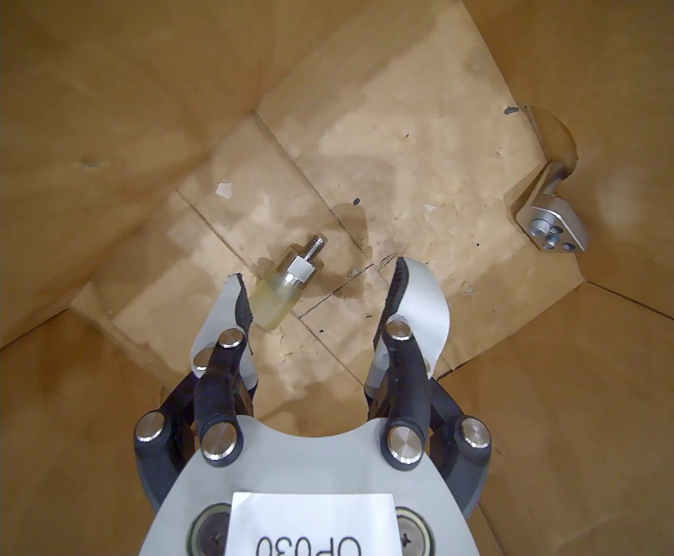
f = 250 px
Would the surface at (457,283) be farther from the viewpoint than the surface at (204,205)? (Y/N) Y
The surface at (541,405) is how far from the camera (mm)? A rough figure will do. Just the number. 147
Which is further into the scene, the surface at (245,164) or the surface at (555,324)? surface at (555,324)
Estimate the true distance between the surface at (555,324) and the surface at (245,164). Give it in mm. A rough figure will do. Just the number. 245
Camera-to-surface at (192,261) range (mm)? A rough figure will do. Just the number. 165
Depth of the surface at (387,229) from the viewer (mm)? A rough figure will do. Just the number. 161
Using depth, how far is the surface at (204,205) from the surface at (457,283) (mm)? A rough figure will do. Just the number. 176
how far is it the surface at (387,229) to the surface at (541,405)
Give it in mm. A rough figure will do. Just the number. 150
